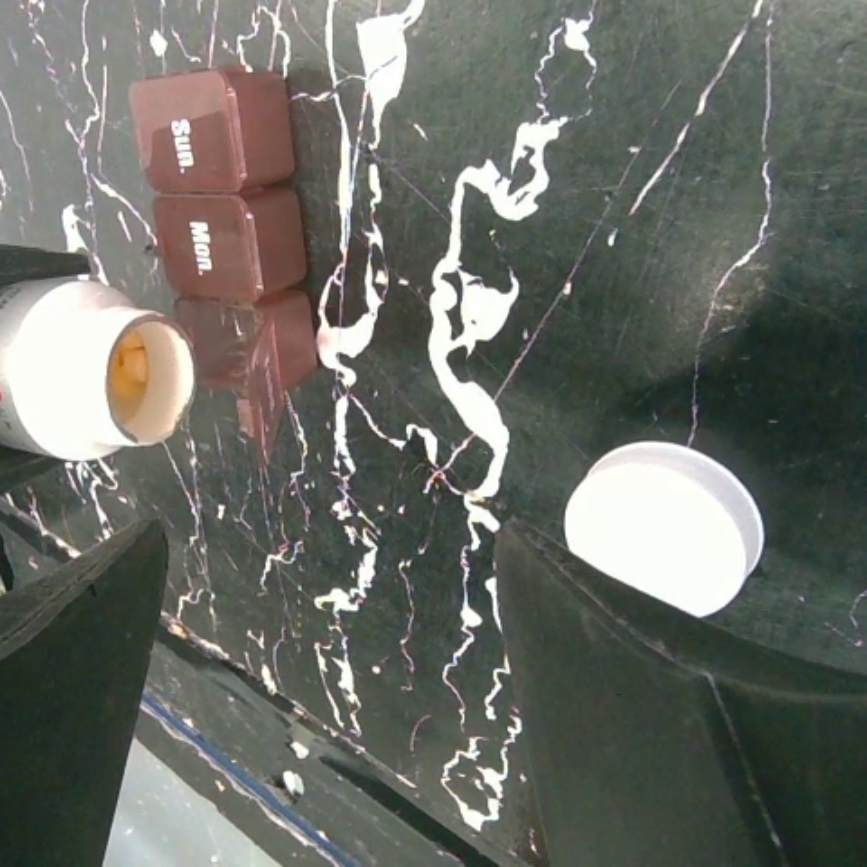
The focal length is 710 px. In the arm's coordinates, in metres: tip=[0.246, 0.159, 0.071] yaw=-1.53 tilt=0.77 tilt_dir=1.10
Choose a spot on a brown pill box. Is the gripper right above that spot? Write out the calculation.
Brown pill box: pixel (212, 127)
Spot straight below the gripper: (472, 431)
Gap right in the picture: about -0.065 m
Gap up in the picture: about 0.072 m
Picture right, in the arm's axes = (cos(yaw), sin(yaw)) = (cos(-1.53), sin(-1.53)) = (0.041, -0.999)
Picture up, in the arm's axes = (-sin(yaw), cos(yaw)) = (0.999, 0.041)
Move = gap right * picture right + gap up * picture up = -0.065 * (0.041, -0.999) + 0.072 * (0.999, 0.041) = (0.069, 0.068) m
Goal = tip + move = (0.246, 0.159) + (0.069, 0.068) = (0.315, 0.227) m
Length of the move = sqrt(0.069^2 + 0.068^2) = 0.097 m
Lined up (within 0.02 m)? 0.097 >= 0.02, so no
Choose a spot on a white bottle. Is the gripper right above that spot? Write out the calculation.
White bottle: pixel (55, 369)
Spot straight below the gripper: (472, 431)
Gap right in the picture: about -0.081 m
Gap up in the picture: about 0.017 m
Picture right, in the arm's axes = (cos(yaw), sin(yaw)) = (cos(-1.53), sin(-1.53)) = (0.041, -0.999)
Picture up, in the arm's axes = (-sin(yaw), cos(yaw)) = (0.999, 0.041)
Move = gap right * picture right + gap up * picture up = -0.081 * (0.041, -0.999) + 0.017 * (0.999, 0.041) = (0.014, 0.082) m
Goal = tip + move = (0.246, 0.159) + (0.014, 0.082) = (0.260, 0.241) m
Length of the move = sqrt(0.014^2 + 0.082^2) = 0.083 m
Lined up (within 0.02 m)? 0.083 >= 0.02, so no
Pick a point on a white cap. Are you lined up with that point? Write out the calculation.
White cap: pixel (661, 515)
Spot straight below the gripper: (472, 431)
Gap right in the picture: about 0.052 m
Gap up in the picture: about 0.003 m
Picture right, in the arm's axes = (cos(yaw), sin(yaw)) = (cos(-1.53), sin(-1.53)) = (0.041, -0.999)
Picture up, in the arm's axes = (-sin(yaw), cos(yaw)) = (0.999, 0.041)
Move = gap right * picture right + gap up * picture up = 0.052 * (0.041, -0.999) + 0.003 * (0.999, 0.041) = (0.005, -0.052) m
Goal = tip + move = (0.246, 0.159) + (0.005, -0.052) = (0.251, 0.107) m
Length of the move = sqrt(0.005^2 + (-0.052)^2) = 0.052 m
Lined up (within 0.02 m)? 0.052 >= 0.02, so no
